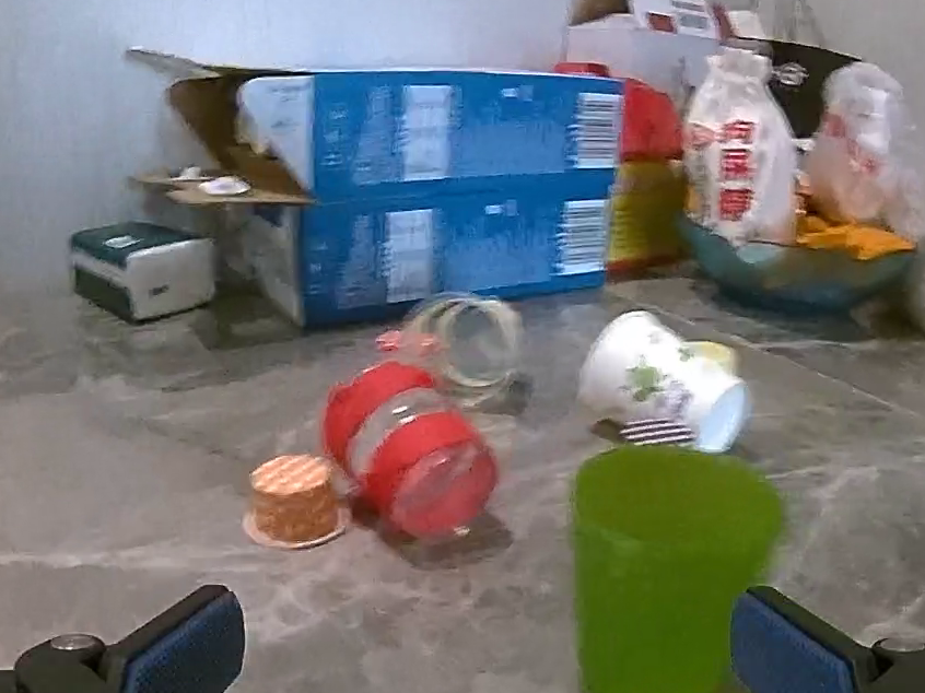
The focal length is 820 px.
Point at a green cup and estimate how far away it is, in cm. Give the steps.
Position in the image: (664, 627)
Edges: (575, 582), (758, 582)
Span in the image = 758 - 575 = 183 px
Actual span: about 6.1 cm
Depth = focal length * actual span / span in the image = 820 * 6.1 / 183 = 27.3 cm
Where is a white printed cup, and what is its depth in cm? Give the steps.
Position in the image: (640, 371)
Edges: (594, 343), (732, 442)
Span in the image = sqrt((732 - 594)^2 + (442 - 343)^2) = 170 px
Actual span: about 10.1 cm
Depth = focal length * actual span / span in the image = 820 * 10.1 / 170 = 48.7 cm
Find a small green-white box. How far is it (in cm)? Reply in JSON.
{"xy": [142, 272], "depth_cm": 65.4}
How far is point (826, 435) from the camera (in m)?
0.50
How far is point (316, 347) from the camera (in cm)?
62.0
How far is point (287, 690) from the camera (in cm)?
29.0
